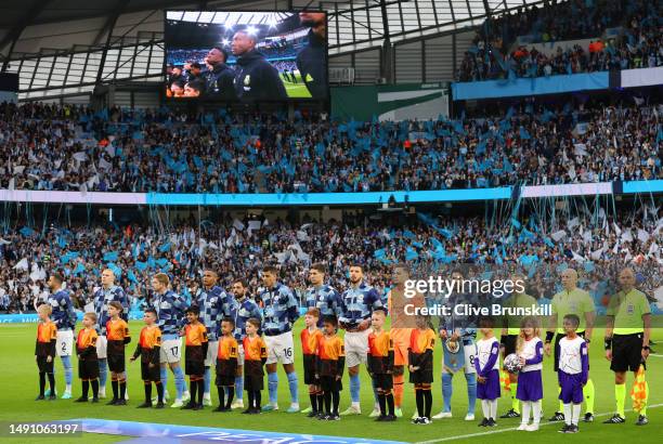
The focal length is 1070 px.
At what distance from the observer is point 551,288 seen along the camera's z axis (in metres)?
31.0

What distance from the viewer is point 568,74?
211 ft

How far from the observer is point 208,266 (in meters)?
56.4

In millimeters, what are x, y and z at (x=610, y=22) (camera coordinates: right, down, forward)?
(17250, -12360, 66375)

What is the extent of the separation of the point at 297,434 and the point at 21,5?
1942 inches

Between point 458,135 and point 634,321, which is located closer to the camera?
point 634,321

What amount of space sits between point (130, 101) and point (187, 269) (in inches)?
708

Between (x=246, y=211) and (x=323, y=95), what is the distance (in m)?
8.59

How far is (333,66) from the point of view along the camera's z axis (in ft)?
232

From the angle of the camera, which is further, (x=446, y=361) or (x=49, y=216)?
(x=49, y=216)

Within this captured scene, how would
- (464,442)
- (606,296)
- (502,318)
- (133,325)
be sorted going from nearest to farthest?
(464,442) → (502,318) → (606,296) → (133,325)

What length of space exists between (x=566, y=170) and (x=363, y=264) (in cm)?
1255

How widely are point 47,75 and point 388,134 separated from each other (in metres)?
21.9

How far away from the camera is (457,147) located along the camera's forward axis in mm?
65375

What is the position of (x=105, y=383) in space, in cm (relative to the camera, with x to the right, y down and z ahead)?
(-435, 312, 2069)

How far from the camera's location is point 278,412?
17969 mm

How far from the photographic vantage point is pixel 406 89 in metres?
69.6

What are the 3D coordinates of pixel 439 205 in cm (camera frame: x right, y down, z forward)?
(656, -102, 6531)

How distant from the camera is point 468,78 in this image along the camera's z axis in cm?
6794

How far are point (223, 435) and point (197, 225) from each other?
163ft

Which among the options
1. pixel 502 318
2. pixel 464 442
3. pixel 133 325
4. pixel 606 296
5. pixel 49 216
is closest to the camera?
pixel 464 442

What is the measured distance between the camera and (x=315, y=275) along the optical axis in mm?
17062
